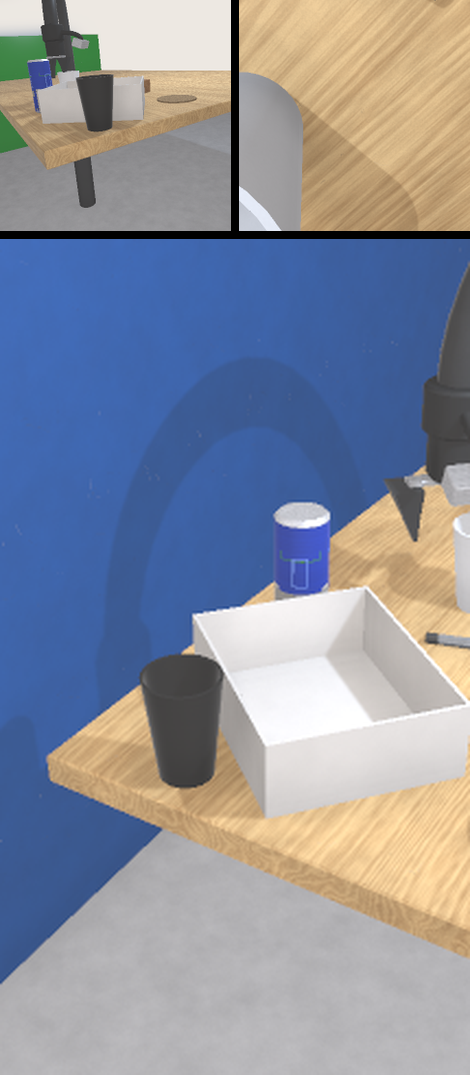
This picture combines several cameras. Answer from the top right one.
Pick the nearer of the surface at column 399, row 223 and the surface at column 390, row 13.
The surface at column 390, row 13
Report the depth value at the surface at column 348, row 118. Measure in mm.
Approximately 173 millimeters
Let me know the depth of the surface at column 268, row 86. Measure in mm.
Approximately 156 millimeters
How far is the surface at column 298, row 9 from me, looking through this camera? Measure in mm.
Approximately 155 millimeters
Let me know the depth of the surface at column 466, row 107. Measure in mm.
Approximately 171 millimeters
